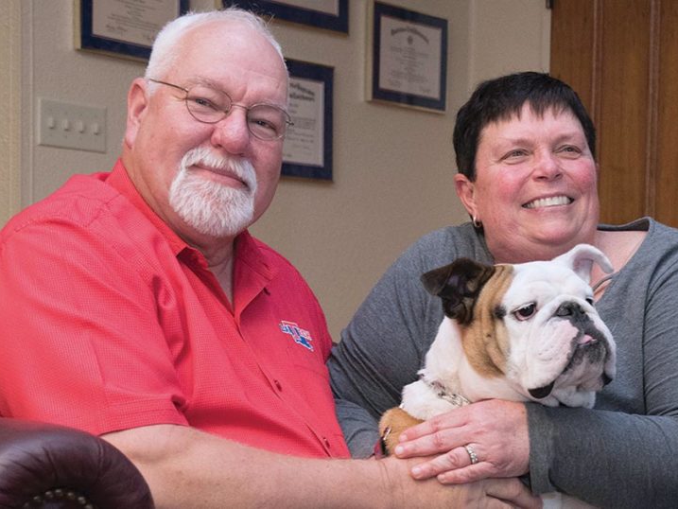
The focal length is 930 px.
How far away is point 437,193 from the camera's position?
399cm

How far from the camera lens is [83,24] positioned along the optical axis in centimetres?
282

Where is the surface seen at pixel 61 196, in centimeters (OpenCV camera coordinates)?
(-44, -9, 147)

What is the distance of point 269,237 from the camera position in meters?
3.38

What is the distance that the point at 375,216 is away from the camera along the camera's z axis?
3.77 m

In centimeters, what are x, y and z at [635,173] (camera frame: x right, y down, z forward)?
(111, -30, 349)

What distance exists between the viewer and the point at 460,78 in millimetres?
4054

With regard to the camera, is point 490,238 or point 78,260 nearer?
point 78,260

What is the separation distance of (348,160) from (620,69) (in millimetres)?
1100

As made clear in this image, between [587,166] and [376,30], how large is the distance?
6.99ft

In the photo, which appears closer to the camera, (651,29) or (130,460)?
(130,460)

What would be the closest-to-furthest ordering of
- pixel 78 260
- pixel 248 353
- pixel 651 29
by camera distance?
pixel 78 260 → pixel 248 353 → pixel 651 29

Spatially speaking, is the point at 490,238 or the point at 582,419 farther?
the point at 490,238

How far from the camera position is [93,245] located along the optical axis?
1.37 metres

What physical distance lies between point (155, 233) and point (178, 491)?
1.47ft

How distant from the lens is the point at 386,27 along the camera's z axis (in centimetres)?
375

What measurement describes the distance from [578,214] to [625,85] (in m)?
2.03

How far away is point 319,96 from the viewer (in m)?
3.52

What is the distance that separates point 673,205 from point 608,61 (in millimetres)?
644

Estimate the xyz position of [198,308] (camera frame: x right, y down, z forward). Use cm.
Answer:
(-22, 9, 146)

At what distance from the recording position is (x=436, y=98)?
3.94m

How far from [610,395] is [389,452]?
15.1 inches

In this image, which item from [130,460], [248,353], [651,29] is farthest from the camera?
[651,29]
